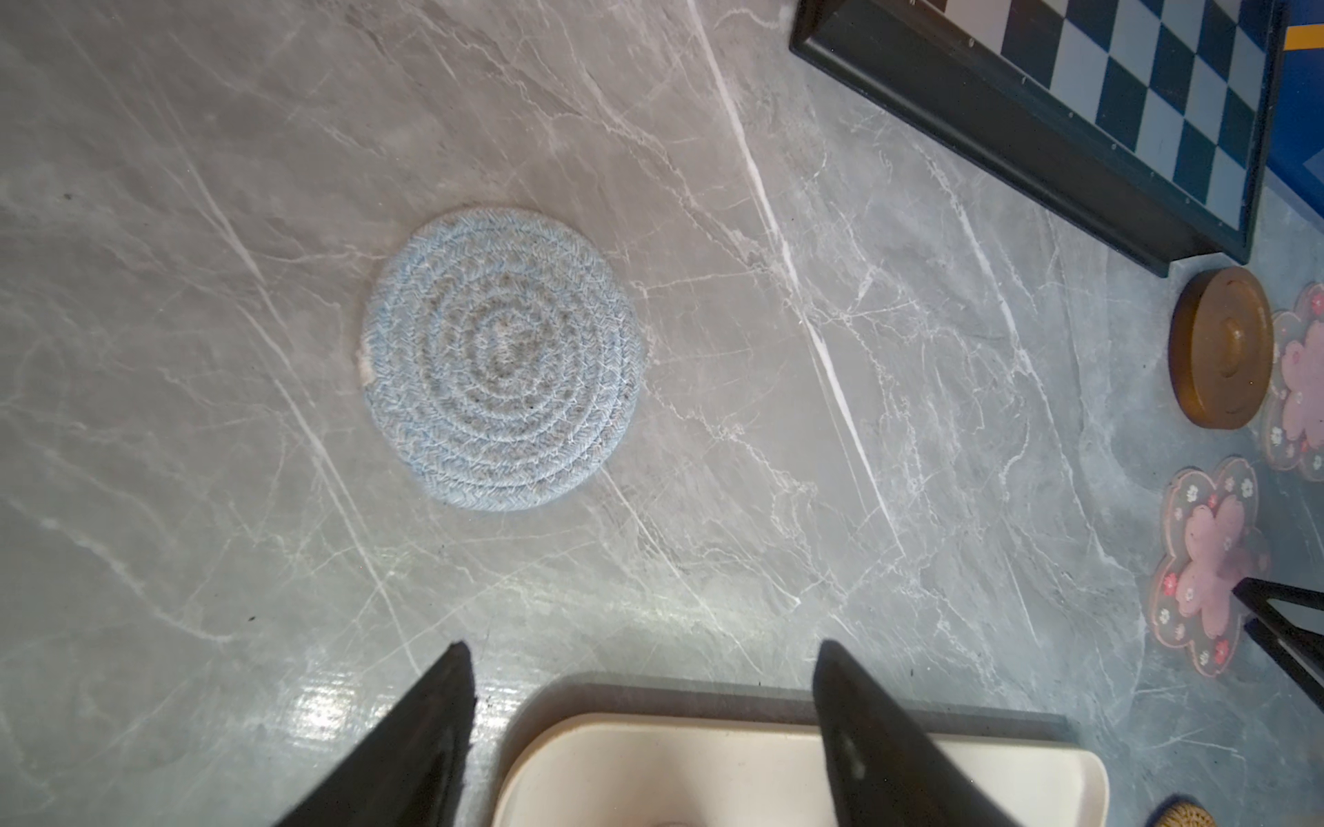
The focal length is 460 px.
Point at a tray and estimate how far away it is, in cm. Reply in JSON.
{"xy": [717, 759], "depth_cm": 21.5}
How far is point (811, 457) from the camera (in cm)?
23.1
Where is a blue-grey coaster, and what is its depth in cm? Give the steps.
Location: (502, 358)
Opposite edges: (387, 440), (614, 270)
Apparent size = √((614 - 387)² + (440 - 270)²) = 284 px
Physical size ≈ 10.5 cm
Distance from the camera = focal length · physical size / apparent size = 460 · 10.5 / 284 = 17.0 cm
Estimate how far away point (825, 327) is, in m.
0.231
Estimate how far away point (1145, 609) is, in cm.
32.4
